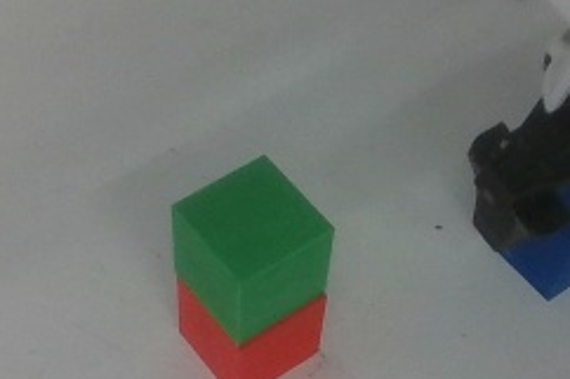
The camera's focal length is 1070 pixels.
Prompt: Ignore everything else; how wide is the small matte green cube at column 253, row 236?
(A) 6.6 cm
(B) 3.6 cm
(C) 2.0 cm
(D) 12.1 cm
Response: A

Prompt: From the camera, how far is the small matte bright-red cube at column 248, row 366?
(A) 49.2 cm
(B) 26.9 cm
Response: A

